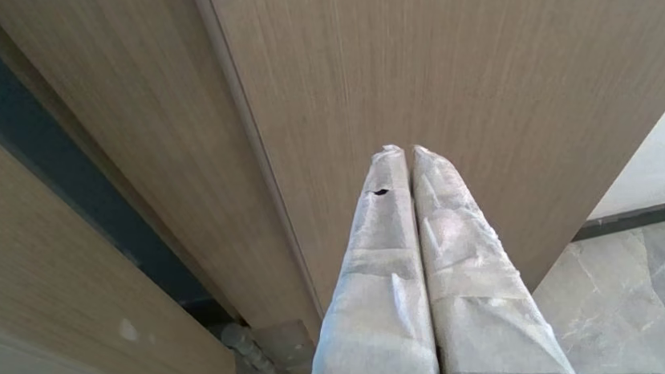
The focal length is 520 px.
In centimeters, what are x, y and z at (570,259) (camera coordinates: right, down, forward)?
(35.3, 10.8, 75.3)

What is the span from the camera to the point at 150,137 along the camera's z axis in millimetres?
239

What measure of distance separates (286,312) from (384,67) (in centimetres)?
33.5

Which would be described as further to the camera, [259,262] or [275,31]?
[259,262]

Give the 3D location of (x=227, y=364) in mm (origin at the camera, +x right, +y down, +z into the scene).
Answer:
(-88, 150, 447)

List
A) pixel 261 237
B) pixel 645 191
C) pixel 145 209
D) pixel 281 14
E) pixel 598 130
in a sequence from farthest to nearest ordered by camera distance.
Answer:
pixel 645 191 → pixel 261 237 → pixel 145 209 → pixel 598 130 → pixel 281 14

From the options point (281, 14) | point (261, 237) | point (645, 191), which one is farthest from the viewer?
point (645, 191)

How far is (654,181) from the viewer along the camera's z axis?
2.249ft

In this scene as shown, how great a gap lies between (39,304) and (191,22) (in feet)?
0.391

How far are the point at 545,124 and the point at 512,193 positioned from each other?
2.51 inches

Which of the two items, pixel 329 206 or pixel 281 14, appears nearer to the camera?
pixel 281 14

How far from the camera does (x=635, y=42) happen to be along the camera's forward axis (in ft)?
0.641

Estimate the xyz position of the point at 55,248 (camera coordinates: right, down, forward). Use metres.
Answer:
(-0.114, 0.025, 0.222)

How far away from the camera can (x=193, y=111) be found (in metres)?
0.228

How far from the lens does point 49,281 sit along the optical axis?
0.213m

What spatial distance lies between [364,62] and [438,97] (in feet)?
0.121

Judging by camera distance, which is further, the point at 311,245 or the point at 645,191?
the point at 645,191

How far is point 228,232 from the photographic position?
32.6 cm

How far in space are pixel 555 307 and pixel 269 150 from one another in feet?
2.073

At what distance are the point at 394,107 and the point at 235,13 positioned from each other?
71mm

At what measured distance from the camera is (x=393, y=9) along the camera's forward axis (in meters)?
0.161

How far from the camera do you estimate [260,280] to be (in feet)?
1.313

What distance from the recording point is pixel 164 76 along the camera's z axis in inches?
8.20
